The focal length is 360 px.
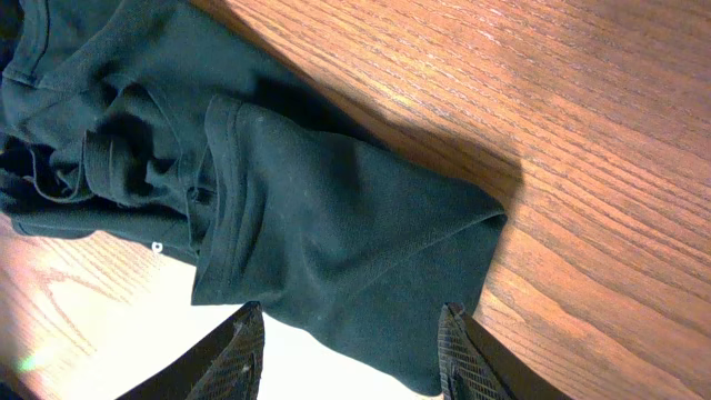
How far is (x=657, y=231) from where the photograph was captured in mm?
199

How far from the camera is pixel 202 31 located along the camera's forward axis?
23.5 cm

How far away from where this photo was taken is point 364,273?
0.647ft

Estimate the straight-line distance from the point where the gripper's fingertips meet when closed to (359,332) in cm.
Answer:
13.0

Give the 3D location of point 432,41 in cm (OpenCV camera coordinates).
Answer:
(4.7, -9.2, 21.1)

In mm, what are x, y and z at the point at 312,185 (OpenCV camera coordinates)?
(-21, -7, 196)

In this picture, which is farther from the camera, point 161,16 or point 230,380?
point 161,16

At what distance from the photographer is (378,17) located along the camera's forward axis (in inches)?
8.50

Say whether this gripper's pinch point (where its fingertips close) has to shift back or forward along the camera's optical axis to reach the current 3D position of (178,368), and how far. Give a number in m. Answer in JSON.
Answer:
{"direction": "back", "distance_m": 0.035}

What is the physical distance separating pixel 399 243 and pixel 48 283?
369mm

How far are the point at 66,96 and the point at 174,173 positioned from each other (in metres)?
0.093

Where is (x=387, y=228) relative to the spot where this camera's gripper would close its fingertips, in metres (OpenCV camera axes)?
(0.019, -0.019, 0.101)

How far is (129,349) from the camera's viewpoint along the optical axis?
0.341 meters

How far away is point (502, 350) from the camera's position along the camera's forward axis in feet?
0.240

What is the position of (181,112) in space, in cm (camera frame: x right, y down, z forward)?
(-11.5, -5.8, 24.2)

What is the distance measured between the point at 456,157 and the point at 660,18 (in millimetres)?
119

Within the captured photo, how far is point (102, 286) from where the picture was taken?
33.3 cm

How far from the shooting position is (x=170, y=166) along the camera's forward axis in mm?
244

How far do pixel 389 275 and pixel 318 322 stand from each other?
0.054 m

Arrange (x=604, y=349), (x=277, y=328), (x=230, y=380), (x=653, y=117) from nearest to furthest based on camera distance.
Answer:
(x=230, y=380) → (x=653, y=117) → (x=604, y=349) → (x=277, y=328)

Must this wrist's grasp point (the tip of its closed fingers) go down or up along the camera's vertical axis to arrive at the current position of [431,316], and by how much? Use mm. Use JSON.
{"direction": "down", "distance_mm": 35}

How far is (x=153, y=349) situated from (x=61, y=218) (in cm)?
15.0

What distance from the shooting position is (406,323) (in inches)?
8.38

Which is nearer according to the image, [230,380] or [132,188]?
[230,380]

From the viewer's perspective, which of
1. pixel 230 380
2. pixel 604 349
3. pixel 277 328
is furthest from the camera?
pixel 277 328

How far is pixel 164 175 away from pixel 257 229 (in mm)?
77

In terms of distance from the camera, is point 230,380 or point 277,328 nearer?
point 230,380
